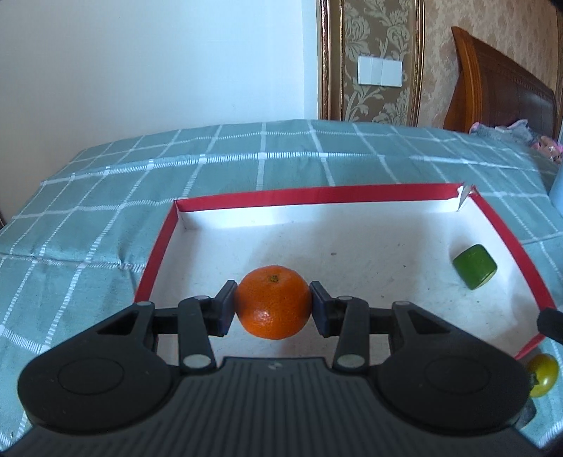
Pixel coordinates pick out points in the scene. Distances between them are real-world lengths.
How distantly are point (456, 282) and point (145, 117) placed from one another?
77.7cm

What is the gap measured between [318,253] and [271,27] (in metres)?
0.680

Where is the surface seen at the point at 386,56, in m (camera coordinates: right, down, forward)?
(0.342, -0.505, 0.629)

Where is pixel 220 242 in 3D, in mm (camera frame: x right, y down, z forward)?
(-48, 18, 232)

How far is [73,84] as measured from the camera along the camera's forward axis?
1.640ft

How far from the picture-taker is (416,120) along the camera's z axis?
79.0 centimetres

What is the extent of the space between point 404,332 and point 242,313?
0.079 m

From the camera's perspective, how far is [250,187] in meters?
0.312

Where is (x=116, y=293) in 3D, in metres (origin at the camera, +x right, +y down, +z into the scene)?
(-0.134, 0.060, 0.188)

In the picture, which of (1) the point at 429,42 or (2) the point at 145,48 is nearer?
(2) the point at 145,48

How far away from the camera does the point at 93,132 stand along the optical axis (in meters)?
0.603

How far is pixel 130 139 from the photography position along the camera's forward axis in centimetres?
50.0

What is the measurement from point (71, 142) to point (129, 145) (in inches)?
13.51

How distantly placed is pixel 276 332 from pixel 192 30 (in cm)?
73.3

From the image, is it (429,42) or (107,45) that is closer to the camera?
(107,45)

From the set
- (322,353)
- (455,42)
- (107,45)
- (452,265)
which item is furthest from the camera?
(455,42)

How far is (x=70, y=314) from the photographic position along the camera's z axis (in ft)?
0.547

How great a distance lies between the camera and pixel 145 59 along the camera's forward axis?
54.1 centimetres

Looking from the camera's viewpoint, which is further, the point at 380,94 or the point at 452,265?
the point at 380,94

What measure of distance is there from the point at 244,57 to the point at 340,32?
0.273 metres

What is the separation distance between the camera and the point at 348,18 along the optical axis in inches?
21.13

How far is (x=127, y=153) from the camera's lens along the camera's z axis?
433mm

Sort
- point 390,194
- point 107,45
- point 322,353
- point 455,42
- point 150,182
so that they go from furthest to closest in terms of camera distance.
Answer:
point 455,42 → point 107,45 → point 150,182 → point 390,194 → point 322,353
